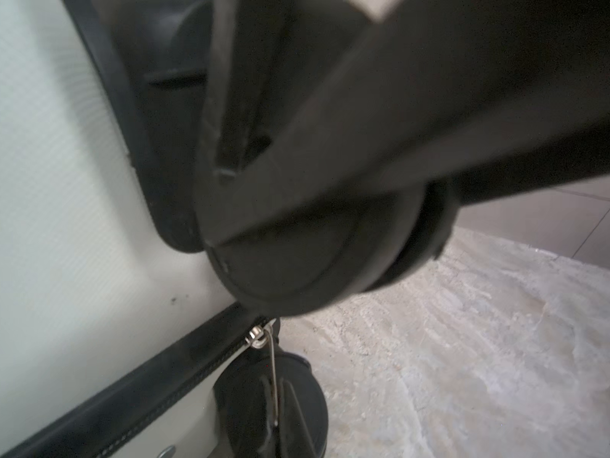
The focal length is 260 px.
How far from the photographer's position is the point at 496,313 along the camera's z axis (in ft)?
0.855

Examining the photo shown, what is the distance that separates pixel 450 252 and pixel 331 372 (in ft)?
0.703

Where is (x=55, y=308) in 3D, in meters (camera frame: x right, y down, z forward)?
(-0.063, 0.019, 0.056)

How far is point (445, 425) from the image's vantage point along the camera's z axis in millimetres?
179

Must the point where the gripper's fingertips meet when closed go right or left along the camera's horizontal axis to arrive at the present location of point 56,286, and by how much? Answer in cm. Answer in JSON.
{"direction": "left", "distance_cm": 4.8}

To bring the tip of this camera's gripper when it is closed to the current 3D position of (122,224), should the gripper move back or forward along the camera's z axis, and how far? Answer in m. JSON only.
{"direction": "back", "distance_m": 0.025}

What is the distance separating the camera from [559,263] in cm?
32.6

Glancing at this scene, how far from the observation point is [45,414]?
0.062m

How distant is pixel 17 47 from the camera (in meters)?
0.046

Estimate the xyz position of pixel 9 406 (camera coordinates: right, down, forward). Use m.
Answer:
(-0.076, 0.043, 0.054)

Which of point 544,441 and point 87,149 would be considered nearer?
point 87,149

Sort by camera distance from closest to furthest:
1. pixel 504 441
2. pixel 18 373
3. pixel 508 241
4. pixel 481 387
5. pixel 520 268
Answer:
pixel 18 373, pixel 504 441, pixel 481 387, pixel 520 268, pixel 508 241

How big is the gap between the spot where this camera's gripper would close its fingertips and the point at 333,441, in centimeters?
10.9

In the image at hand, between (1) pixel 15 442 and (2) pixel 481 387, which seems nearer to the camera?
(1) pixel 15 442

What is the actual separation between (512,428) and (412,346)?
70mm

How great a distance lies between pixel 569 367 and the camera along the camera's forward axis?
222 mm

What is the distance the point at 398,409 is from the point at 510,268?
21.7 centimetres

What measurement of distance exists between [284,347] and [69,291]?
18.0 cm

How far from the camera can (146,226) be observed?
7.1cm

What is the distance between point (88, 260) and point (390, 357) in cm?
21.8

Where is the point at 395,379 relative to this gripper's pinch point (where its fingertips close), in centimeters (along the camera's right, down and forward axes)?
(8.1, 5.2, 11.0)

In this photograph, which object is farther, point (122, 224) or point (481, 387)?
point (481, 387)

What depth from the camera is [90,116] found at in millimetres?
55

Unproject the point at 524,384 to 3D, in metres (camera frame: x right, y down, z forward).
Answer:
(0.159, 0.108, 0.207)

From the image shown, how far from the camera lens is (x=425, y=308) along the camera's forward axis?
259 millimetres

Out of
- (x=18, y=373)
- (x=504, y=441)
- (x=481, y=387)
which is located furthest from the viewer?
(x=481, y=387)

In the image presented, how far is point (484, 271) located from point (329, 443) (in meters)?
0.243
